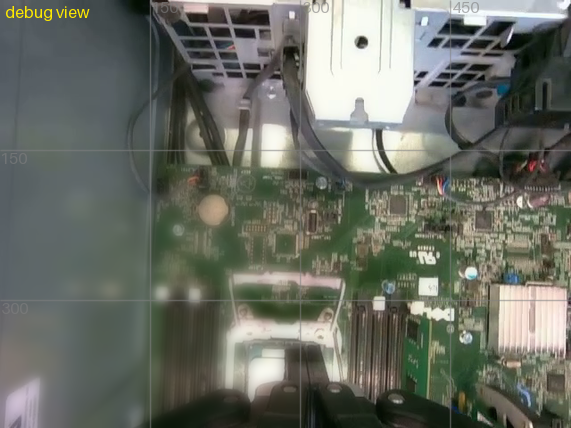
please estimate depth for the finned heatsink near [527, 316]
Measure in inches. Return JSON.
{"estimate_in": 8.9}
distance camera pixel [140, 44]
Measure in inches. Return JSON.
{"estimate_in": 8.1}
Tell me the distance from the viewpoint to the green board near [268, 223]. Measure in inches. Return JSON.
{"estimate_in": 9.3}
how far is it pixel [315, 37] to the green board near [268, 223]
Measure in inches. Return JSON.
{"estimate_in": 4.7}
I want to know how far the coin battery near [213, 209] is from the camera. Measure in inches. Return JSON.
{"estimate_in": 9.1}
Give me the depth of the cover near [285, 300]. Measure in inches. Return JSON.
{"estimate_in": 9.3}
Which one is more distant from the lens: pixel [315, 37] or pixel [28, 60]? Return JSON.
{"estimate": "pixel [315, 37]"}
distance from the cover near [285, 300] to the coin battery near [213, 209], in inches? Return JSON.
{"estimate_in": 3.0}
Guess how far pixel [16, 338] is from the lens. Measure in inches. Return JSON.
{"estimate_in": 4.8}
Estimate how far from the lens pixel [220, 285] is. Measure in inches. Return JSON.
{"estimate_in": 9.3}
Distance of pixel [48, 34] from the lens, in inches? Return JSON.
{"estimate_in": 5.1}
